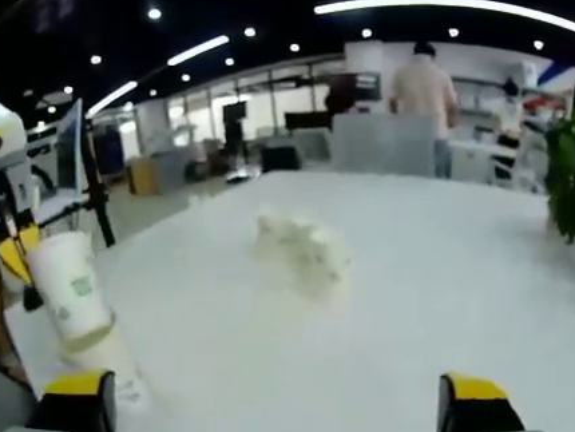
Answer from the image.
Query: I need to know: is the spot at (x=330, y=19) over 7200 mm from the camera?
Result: nope
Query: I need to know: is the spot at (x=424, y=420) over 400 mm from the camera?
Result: nope
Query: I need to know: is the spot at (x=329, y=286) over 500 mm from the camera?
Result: nope
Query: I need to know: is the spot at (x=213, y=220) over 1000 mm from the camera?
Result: nope
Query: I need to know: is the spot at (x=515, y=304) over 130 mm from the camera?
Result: yep
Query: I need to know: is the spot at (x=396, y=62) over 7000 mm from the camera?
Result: nope
